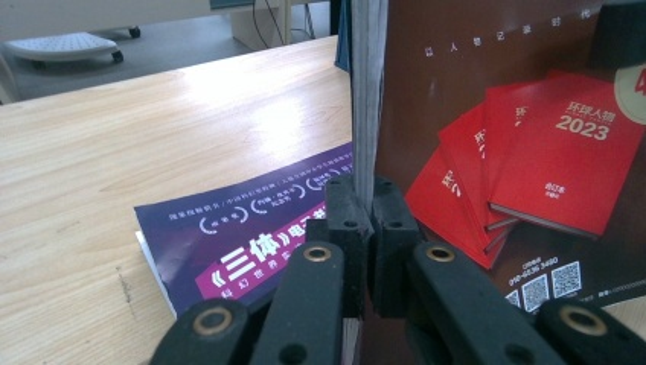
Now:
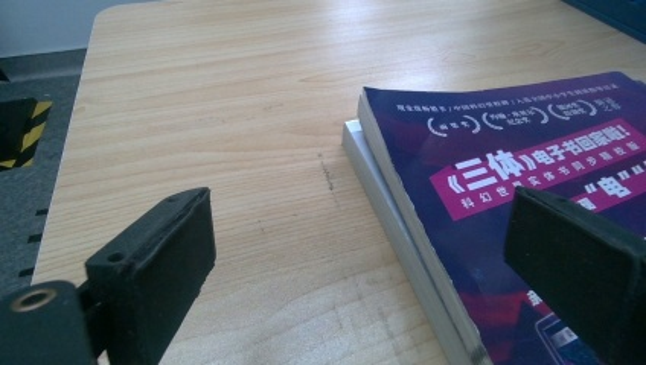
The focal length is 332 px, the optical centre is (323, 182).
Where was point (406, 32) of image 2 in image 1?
[210, 119]
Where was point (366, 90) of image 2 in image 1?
[136, 210]
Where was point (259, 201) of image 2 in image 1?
[46, 339]
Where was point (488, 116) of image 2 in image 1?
[256, 202]
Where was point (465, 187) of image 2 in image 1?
[226, 279]
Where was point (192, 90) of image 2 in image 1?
out of view
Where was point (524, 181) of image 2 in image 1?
[278, 258]
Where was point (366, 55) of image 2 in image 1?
[171, 150]
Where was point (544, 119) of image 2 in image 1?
[302, 193]
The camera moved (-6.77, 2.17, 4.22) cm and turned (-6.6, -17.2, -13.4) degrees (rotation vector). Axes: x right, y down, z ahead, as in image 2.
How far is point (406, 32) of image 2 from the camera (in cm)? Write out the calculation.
Same point in image 1: (210, 119)
Lens distortion: small
Corrected for the turn = (210, 119) rotated by (6.6, 17.2, 13.4) degrees = (333, 70)
Shift in x = 333 - 406 = -73 px
Pixels from centre = 333 - 323 = 10 px
Depth = (focal length × move right - pixels from centre × move ahead) / shift = (332 × (-6.77) - 10 × 4.22) / (-73) = (-2247.64 - 42.2) / (-73) = -2289.84 / (-73) = 31.4 cm
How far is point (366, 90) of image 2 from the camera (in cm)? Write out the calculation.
Same point in image 1: (136, 210)
Lens distortion: small
Corrected for the turn = (136, 210) rotated by (6.6, 17.2, 13.4) degrees = (253, 142)
Shift in x = 253 - 366 = -113 px
Pixels from centre = 253 - 323 = -70 px
Depth = (focal length × move right - pixels from centre × move ahead) / shift = (332 × (-6.77) - (-70) × 4.22) / (-113) = (-2247.64 - (-295.4)) / (-113) = -1952.24 / (-113) = 17.3 cm
